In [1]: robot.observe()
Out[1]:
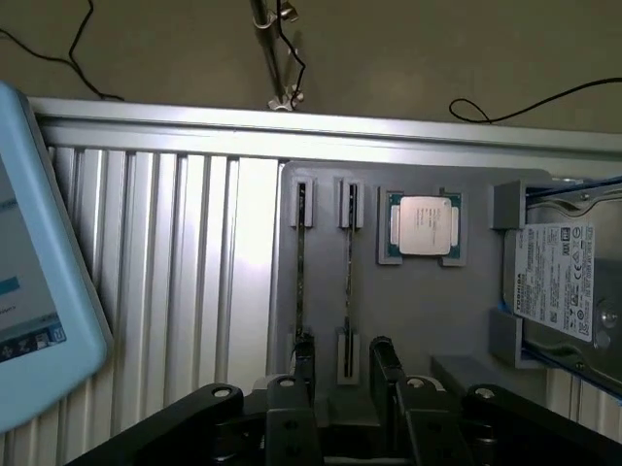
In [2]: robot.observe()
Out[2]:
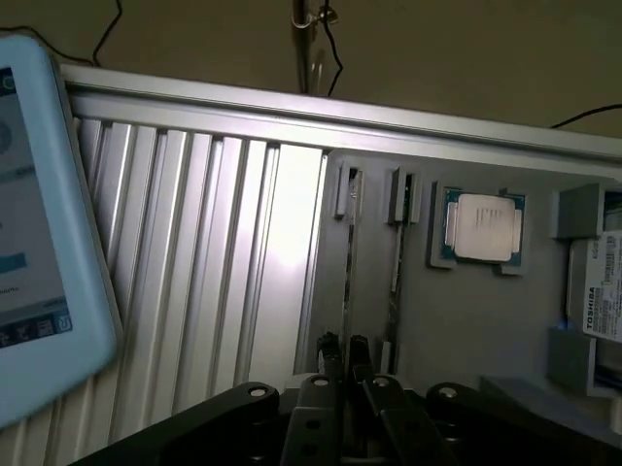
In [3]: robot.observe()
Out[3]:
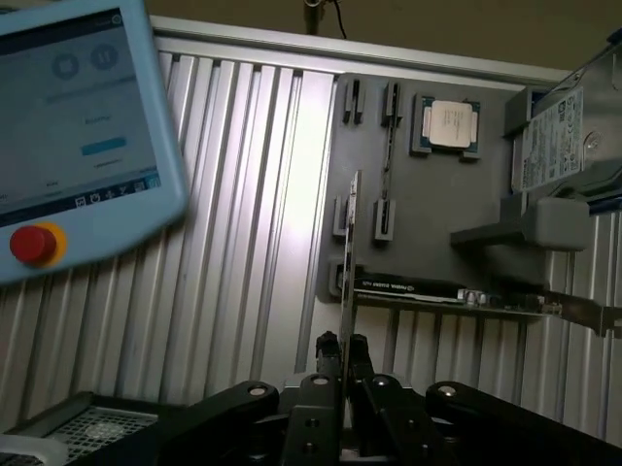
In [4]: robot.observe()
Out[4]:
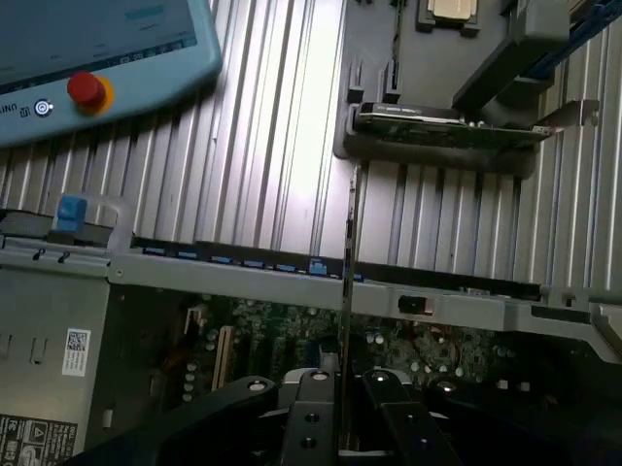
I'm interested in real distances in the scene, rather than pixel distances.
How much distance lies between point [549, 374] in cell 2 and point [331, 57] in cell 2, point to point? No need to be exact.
112 centimeters

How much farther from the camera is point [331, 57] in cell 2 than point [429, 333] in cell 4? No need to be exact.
81 centimeters

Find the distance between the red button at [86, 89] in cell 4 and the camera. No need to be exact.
34 centimeters

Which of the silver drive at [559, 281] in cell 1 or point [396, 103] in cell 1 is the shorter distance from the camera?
the silver drive at [559, 281] in cell 1

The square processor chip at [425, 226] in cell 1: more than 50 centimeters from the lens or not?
no

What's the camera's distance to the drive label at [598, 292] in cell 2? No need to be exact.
22 centimeters

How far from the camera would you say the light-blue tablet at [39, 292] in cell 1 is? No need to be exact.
26 centimeters

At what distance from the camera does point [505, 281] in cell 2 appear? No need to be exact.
26 centimeters

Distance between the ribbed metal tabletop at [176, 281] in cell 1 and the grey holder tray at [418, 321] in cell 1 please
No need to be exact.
19 centimeters

